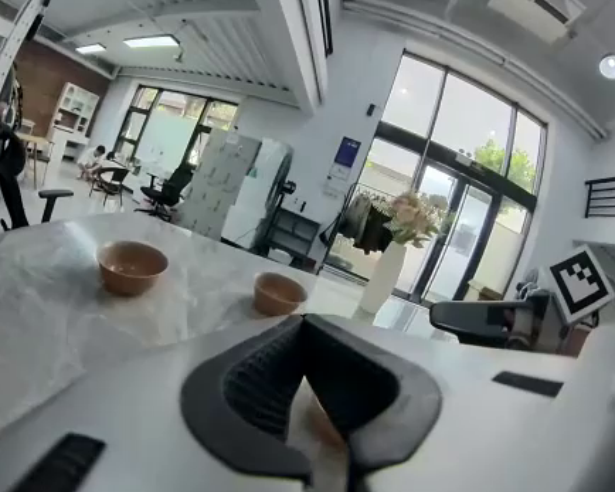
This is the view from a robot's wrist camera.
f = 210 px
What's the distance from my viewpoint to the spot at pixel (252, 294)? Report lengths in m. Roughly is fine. Roughly 0.46 metres
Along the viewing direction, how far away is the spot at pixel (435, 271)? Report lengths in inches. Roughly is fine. Roughly 141 inches
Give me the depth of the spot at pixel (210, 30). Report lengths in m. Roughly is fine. Roughly 1.79 metres
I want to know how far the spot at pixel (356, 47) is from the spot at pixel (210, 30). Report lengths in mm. Roughly 2577 millimetres
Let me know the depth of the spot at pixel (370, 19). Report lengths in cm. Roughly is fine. Roughly 270 centimetres
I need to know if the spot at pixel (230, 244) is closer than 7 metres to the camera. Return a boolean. True
